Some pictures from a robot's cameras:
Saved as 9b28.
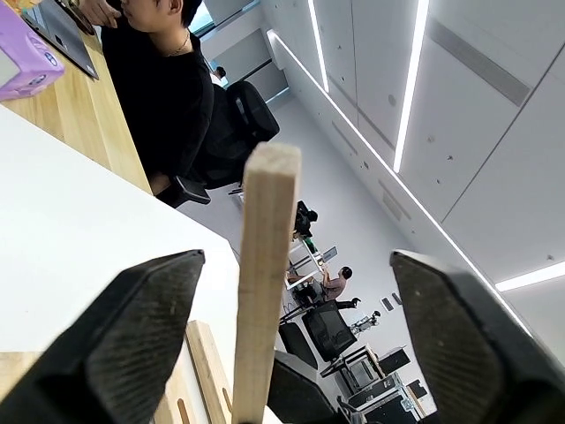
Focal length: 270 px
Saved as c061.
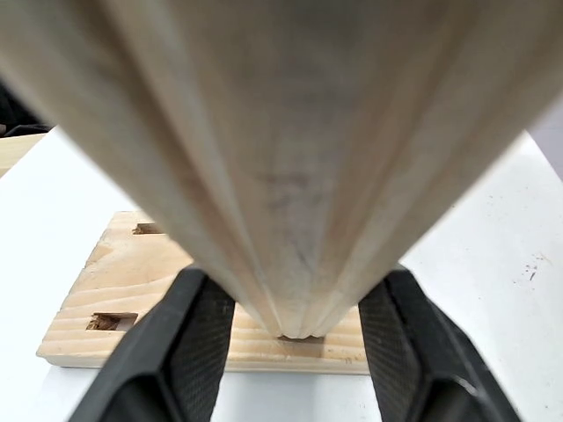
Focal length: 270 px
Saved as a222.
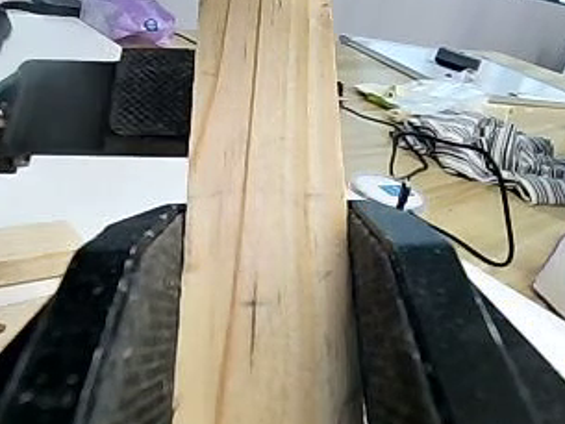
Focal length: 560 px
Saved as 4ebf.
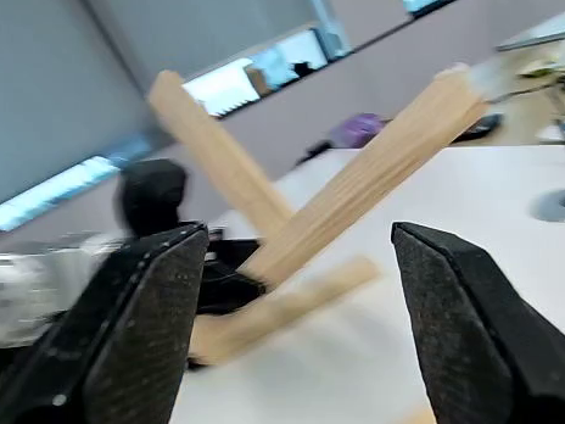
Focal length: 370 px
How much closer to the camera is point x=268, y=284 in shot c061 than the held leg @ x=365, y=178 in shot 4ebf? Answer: 12.4 centimeters.
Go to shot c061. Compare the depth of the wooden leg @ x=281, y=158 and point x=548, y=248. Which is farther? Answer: Point x=548, y=248.
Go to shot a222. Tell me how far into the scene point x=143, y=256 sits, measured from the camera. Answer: About 7.3 centimeters.
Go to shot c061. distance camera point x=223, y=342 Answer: About 7.8 centimeters.
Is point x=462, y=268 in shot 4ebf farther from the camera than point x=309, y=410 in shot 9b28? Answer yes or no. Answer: No.
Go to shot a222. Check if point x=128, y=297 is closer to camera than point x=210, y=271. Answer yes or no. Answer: Yes.
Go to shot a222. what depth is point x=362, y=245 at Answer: About 8.8 centimeters.
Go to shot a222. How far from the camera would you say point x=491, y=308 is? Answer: About 6.6 centimeters.
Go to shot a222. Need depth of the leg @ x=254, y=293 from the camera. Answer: About 8.9 centimeters.
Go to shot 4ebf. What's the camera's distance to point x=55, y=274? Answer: About 28.1 centimeters.
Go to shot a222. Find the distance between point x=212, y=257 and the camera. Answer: About 9.3 centimeters.
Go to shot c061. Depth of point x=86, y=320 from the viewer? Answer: About 14.7 centimeters.
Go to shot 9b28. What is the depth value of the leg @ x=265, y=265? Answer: About 7.1 centimeters.
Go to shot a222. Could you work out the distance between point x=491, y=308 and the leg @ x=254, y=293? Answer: About 3.7 centimeters.
